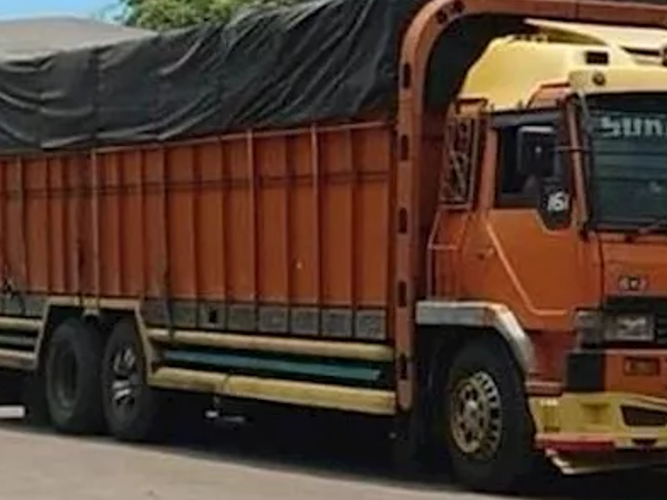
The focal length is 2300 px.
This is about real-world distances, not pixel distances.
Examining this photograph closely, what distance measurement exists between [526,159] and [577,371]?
1392mm

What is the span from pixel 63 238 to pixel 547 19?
21.0 feet

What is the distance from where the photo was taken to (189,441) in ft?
63.2

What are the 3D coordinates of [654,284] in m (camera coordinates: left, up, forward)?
(-1.91, -0.21, 13.58)

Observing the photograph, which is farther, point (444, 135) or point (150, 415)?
point (150, 415)

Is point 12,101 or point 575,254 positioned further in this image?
point 12,101

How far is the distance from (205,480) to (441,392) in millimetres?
1884

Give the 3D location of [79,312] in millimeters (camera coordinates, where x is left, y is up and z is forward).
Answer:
(2165, -532, 19858)

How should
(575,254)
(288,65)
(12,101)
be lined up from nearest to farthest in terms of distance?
(575,254)
(288,65)
(12,101)

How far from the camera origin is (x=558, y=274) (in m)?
13.7

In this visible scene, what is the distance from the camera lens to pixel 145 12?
4569cm

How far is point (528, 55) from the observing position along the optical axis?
47.6ft

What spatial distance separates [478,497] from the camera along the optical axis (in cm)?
1433

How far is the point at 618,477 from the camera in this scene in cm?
1567

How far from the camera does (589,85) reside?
45.2ft

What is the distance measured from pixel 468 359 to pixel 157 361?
4.55 m

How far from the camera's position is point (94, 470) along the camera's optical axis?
1652 cm

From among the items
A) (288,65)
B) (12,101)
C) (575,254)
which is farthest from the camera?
(12,101)

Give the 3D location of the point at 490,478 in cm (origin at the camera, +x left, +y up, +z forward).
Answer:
(-99, -144, 1437)

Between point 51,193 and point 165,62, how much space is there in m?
2.38

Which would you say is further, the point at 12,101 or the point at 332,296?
the point at 12,101

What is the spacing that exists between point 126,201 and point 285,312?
2.89 metres

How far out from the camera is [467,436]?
47.8ft
